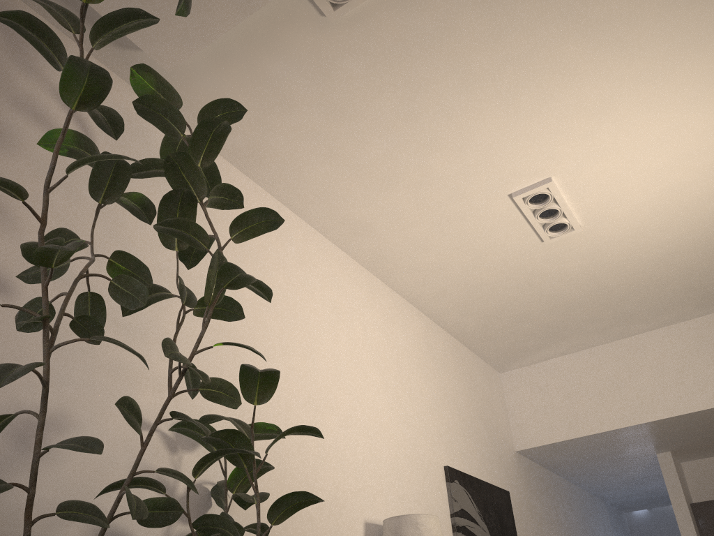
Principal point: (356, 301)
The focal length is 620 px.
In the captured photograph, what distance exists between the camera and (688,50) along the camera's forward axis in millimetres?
2993

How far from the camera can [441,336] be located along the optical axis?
17.6ft

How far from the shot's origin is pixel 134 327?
8.22ft

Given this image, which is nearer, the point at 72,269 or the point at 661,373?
the point at 72,269

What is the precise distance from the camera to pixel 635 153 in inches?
142

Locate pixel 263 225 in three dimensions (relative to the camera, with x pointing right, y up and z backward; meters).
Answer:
(-0.32, 0.26, -2.10)

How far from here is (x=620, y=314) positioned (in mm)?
5416

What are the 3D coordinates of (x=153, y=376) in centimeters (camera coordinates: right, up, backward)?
(-83, -30, -251)

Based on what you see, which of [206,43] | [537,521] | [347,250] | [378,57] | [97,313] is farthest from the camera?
[537,521]

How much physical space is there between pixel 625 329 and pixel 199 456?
4.42m

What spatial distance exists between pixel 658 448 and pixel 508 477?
1.79 meters

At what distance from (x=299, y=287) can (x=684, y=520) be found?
4.87 metres

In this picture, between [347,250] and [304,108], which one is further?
[347,250]

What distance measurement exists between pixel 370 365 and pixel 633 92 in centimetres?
221

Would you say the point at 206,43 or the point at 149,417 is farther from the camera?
the point at 206,43

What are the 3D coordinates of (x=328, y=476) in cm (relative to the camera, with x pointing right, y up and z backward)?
(-15, -93, -330)

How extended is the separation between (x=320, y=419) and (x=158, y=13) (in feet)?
6.94

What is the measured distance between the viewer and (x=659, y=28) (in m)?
2.87

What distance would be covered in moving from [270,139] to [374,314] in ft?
5.11

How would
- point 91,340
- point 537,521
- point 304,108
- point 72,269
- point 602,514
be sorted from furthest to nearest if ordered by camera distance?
1. point 602,514
2. point 537,521
3. point 304,108
4. point 72,269
5. point 91,340

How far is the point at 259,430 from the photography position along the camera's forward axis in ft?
8.41

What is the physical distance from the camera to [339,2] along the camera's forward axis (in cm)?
262

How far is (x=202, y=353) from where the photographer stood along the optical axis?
279 cm
